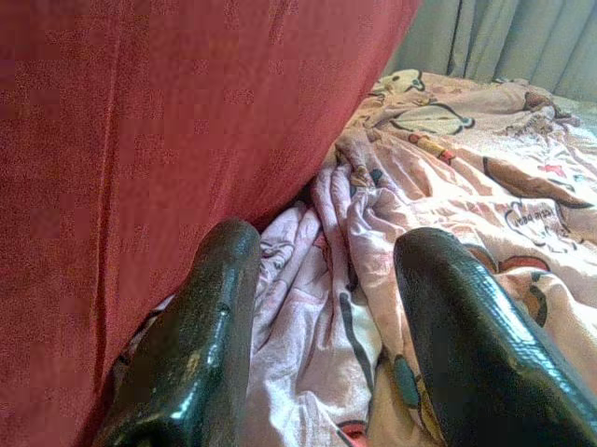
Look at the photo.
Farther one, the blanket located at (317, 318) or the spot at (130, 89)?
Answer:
the blanket located at (317, 318)
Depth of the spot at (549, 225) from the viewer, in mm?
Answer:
648 millimeters
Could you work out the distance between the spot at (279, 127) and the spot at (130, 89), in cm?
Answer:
19.6 centimeters
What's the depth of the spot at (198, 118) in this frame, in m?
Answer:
0.168 meters
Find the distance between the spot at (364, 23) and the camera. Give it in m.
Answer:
0.356 meters
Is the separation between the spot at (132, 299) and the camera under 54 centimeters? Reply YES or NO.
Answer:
YES
